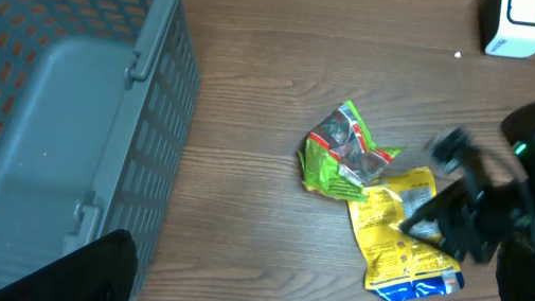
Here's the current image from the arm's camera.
Give the horizontal offset in the image from the fingertips to the printed packet near 412,271. Answer: right 0.137 m
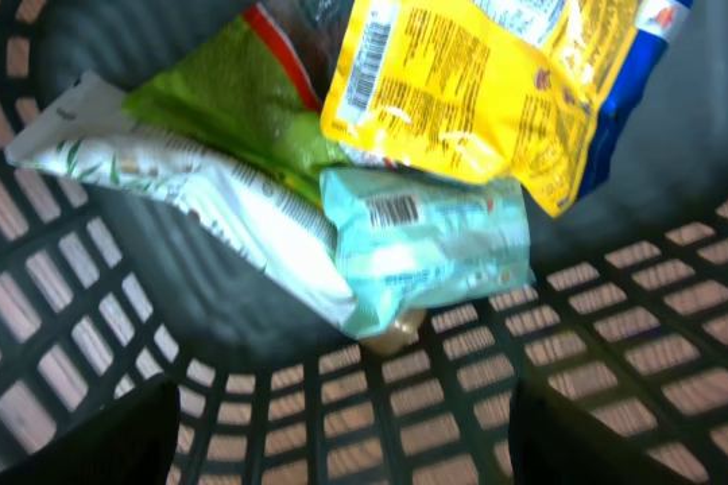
Give the horizontal offset in the image from the fingertips to the barcode near 392,210. Answer: right 0.024 m
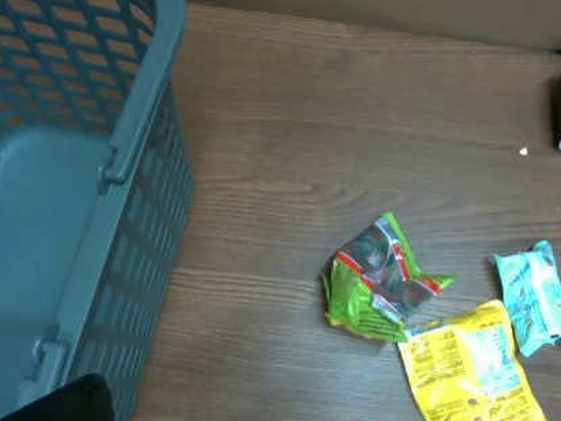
Give the horizontal offset in the image from the fingertips to the printed packet near 379,288. Answer: right 0.044 m
